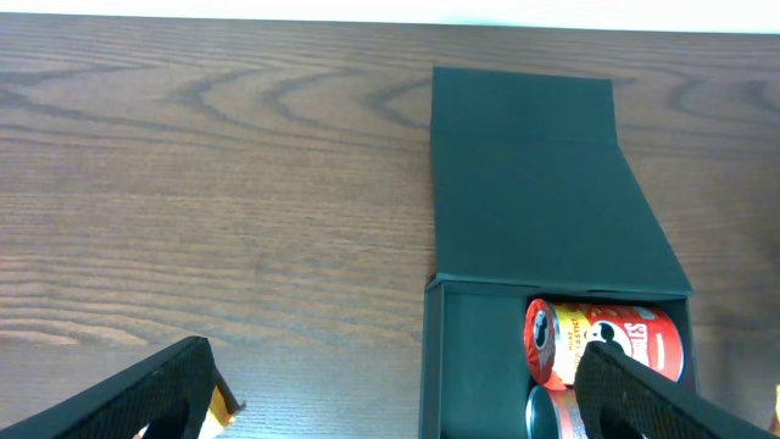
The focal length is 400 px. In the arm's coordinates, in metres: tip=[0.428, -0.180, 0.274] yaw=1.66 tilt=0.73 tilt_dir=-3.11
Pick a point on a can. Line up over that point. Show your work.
Can: pixel (564, 324)
Spot straight below the gripper: (373, 338)
Error right in the image: about 0.148 m
Error up in the image: about 0.013 m
Image right, in the arm's axes = (cos(yaw), sin(yaw)) = (cos(1.66), sin(1.66)) = (-0.089, 0.996)
Image up, in the arm's axes = (-sin(yaw), cos(yaw)) = (-0.996, -0.089)
Move = error right * image right + error up * image up = 0.148 * (-0.089, 0.996) + 0.013 * (-0.996, -0.089) = (-0.026, 0.146) m
Goal = tip + move = (0.428, -0.180) + (-0.026, 0.146) = (0.402, -0.034) m
Distance to move = sqrt((-0.026)^2 + 0.146^2) = 0.148 m
Lined up to begin with (within 0.02 m)? 0.148 >= 0.02, so no
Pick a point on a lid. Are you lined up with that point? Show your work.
Lid: pixel (549, 224)
Spot straight below the gripper: (373, 338)
Error right in the image: about 0.147 m
Error up in the image: about 0.095 m
Image right, in the arm's axes = (cos(yaw), sin(yaw)) = (cos(1.66), sin(1.66)) = (-0.089, 0.996)
Image up, in the arm's axes = (-sin(yaw), cos(yaw)) = (-0.996, -0.089)
Move = error right * image right + error up * image up = 0.147 * (-0.089, 0.996) + 0.095 * (-0.996, -0.089) = (-0.108, 0.138) m
Goal = tip + move = (0.428, -0.180) + (-0.108, 0.138) = (0.320, -0.042) m
Distance to move = sqrt((-0.108)^2 + 0.138^2) = 0.175 m
Lined up (within 0.02 m)? 0.175 >= 0.02, so no
